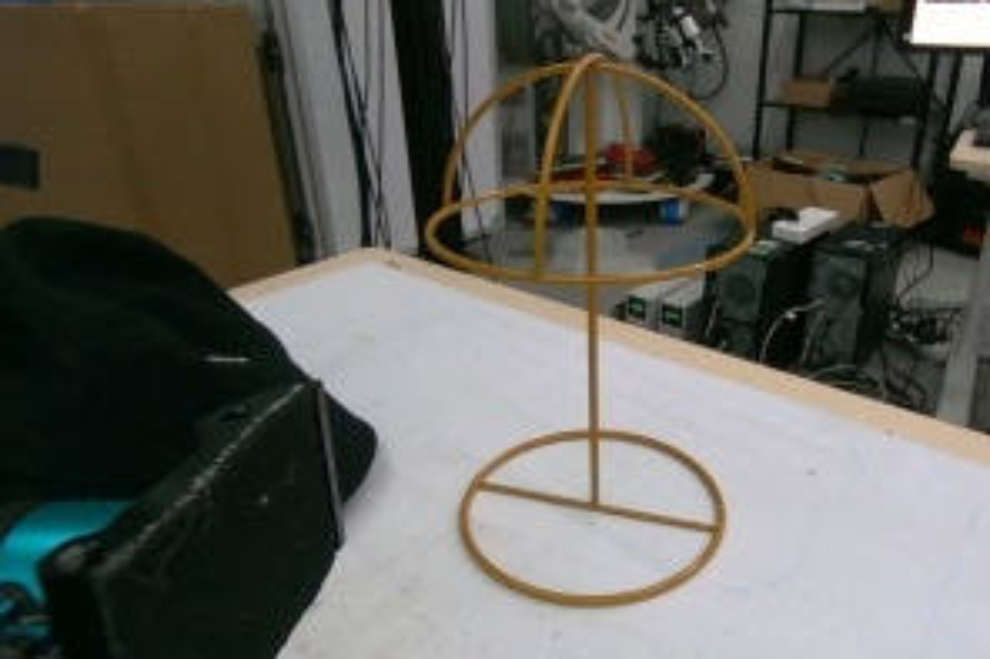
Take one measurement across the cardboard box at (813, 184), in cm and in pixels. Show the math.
Actual span ≈ 65.7 cm
Edge pixels: (746, 176), (929, 198)
Apparent span = sqrt((929 - 746)^2 + (198 - 176)^2) = 184 px
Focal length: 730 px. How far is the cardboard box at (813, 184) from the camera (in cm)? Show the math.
Distance from the camera = focal length * actual span / apparent span = 730 * 65.7 / 184 = 260.7 cm
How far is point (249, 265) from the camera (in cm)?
183.6
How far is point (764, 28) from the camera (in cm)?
306.4
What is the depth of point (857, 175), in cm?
269.1
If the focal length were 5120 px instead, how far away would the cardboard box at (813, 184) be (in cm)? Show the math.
Distance from the camera = focal length * actual span / apparent span = 5120 * 65.7 / 184 = 1828.2 cm
